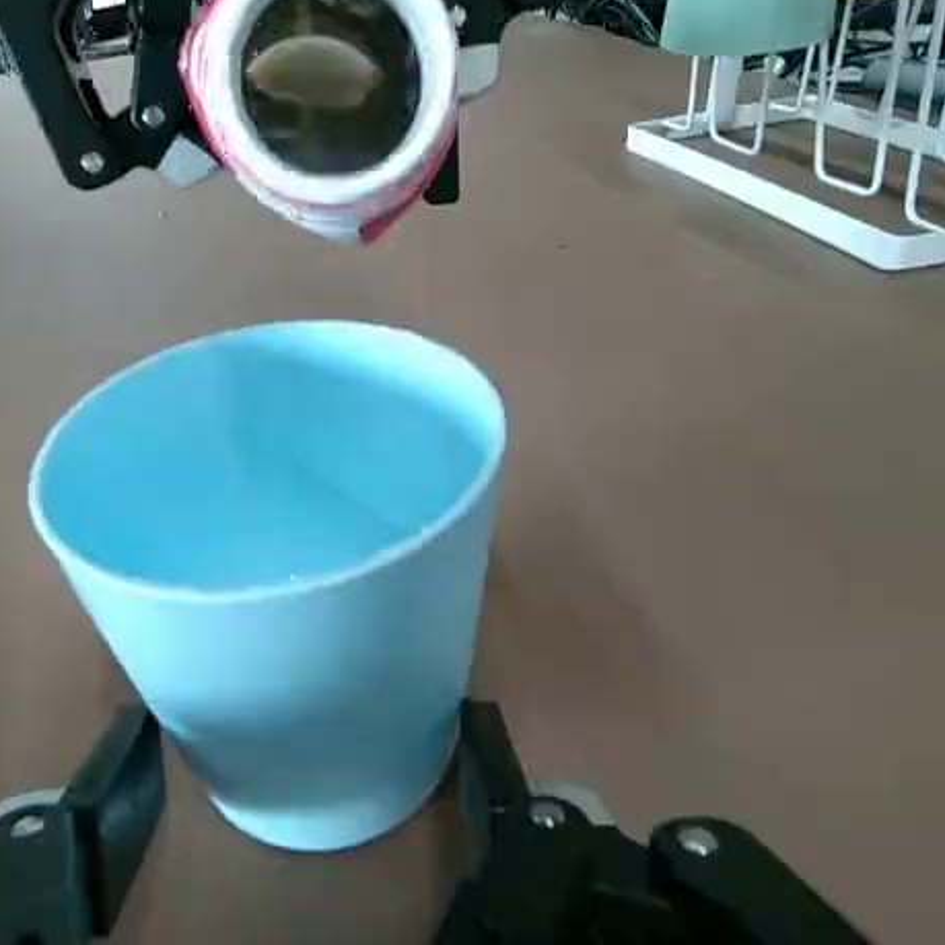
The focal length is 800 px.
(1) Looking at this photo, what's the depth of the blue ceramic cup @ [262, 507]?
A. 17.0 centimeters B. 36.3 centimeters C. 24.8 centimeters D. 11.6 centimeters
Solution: A.
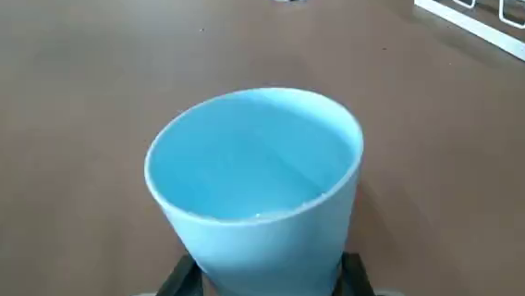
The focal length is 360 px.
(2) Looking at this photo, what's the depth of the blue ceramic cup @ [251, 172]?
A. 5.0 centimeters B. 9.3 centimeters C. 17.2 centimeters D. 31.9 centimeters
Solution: C.
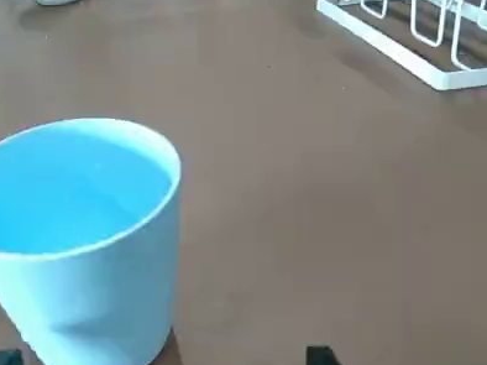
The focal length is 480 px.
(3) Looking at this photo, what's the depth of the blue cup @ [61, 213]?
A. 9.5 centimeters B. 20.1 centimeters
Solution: B.
